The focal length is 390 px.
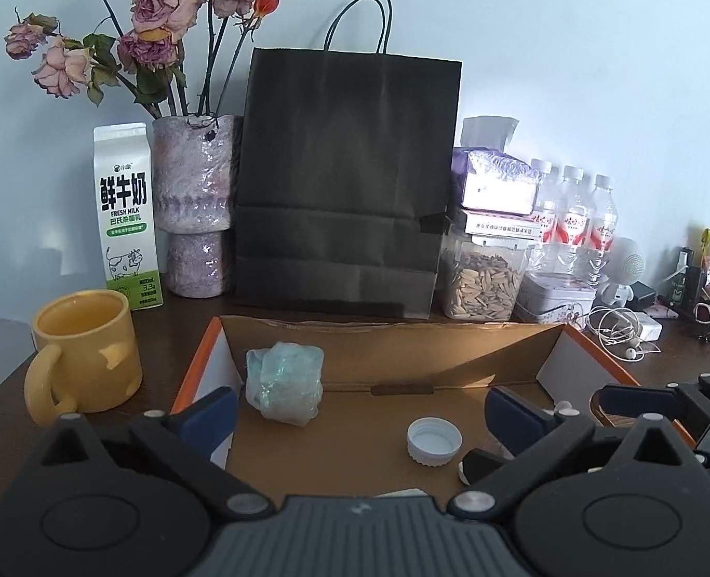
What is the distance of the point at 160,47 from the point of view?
30.8cm

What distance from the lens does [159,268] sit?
52.1 cm

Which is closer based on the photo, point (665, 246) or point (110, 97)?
point (110, 97)

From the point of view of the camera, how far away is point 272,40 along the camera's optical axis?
1.516 ft

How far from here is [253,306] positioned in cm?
49.6

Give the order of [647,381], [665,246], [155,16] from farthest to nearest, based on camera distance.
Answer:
[665,246]
[647,381]
[155,16]

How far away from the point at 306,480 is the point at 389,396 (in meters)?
0.121

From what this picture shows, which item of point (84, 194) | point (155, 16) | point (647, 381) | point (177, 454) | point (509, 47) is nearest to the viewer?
point (177, 454)

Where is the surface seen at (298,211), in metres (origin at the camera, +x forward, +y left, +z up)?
(0.462, 0.068, 0.093)

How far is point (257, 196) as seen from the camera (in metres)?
0.454

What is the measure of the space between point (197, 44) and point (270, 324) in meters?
0.434

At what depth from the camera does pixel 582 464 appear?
79mm

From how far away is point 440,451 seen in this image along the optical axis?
0.260m

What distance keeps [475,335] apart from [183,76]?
41.4 cm

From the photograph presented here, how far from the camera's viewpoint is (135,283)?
1.417 ft

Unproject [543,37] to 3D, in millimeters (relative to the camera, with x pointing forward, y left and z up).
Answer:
(460, -290, 393)

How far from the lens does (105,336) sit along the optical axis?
0.849 ft

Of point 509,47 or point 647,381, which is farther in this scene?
point 509,47

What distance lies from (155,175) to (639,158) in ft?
2.515

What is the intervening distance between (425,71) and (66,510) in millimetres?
474

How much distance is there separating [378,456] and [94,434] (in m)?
0.228

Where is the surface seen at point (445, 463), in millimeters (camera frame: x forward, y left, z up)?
(258, -66, -128)
